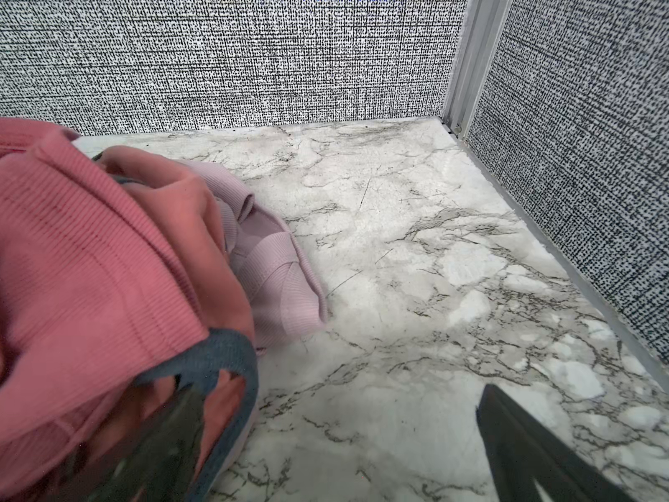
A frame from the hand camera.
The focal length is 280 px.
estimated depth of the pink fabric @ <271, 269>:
17.9cm
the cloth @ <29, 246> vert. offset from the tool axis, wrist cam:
up: 5.0cm
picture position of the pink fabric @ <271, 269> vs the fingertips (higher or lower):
higher
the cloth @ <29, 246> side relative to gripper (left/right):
left
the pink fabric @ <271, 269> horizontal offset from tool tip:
left: 4.4cm
